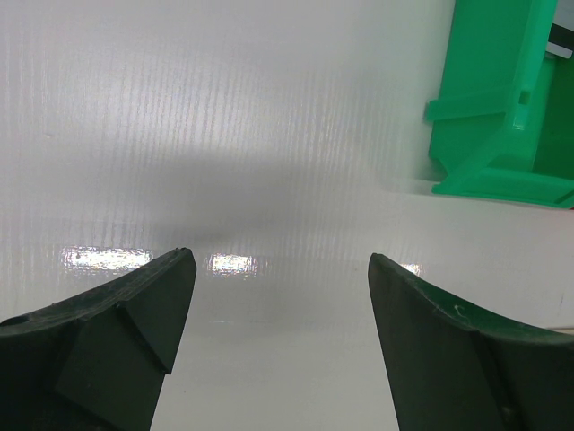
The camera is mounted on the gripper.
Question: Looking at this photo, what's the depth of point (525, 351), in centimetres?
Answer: around 4.8cm

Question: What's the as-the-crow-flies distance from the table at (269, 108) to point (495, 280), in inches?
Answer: around 9.3in

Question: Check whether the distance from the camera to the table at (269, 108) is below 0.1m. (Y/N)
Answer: N

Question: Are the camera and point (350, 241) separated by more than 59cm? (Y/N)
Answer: N

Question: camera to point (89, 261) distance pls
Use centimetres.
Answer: around 21.0cm

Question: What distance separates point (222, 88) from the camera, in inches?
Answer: around 8.4in

